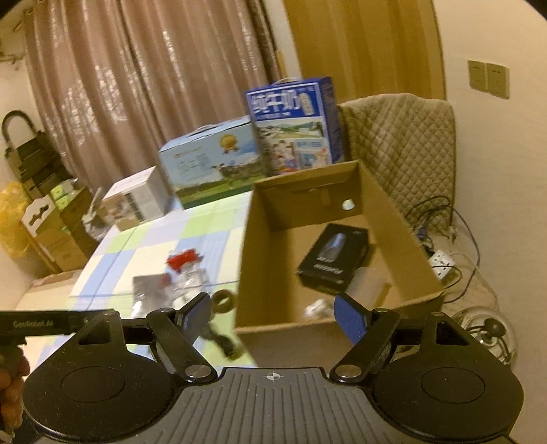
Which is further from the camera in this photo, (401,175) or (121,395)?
(401,175)

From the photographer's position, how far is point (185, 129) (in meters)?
1.495

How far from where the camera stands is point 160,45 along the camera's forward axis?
1.122 m

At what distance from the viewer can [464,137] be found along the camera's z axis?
0.616 metres

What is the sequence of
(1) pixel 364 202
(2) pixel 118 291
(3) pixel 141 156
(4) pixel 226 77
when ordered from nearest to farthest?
(1) pixel 364 202 < (2) pixel 118 291 < (4) pixel 226 77 < (3) pixel 141 156

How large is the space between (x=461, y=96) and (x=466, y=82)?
62 mm

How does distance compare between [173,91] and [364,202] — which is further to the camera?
[173,91]

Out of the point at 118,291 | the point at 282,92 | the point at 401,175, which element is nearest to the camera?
the point at 118,291

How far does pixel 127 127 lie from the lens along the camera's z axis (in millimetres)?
1415

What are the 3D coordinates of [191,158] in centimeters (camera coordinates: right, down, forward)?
(-22.7, -21.8, 65.9)

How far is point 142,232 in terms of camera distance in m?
0.714

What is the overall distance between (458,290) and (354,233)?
50.8 cm

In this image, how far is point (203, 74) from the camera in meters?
1.292

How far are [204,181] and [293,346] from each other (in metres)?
0.579

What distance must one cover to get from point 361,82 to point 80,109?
5.938 feet

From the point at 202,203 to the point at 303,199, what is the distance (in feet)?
1.194

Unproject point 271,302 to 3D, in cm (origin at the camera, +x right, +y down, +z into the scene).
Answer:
(-0.3, 10.4, 40.2)

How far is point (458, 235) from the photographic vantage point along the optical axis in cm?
78.3

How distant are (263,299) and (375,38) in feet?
2.527

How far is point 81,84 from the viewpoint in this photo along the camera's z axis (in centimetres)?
114.9

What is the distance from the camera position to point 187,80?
128.4cm

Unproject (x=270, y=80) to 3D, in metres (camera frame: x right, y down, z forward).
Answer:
(-0.015, -0.915, 1.293)

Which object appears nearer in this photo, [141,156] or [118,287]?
[118,287]
